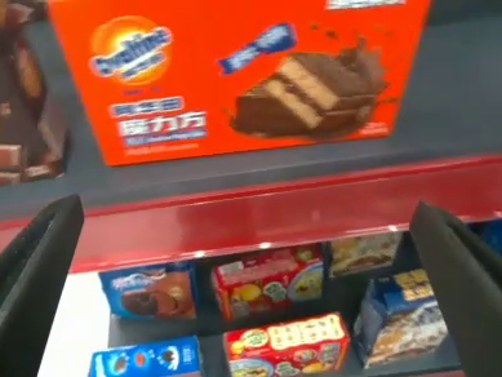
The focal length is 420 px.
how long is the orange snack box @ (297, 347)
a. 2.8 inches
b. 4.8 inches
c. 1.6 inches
b.
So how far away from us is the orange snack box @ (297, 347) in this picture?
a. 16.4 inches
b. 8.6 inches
a.
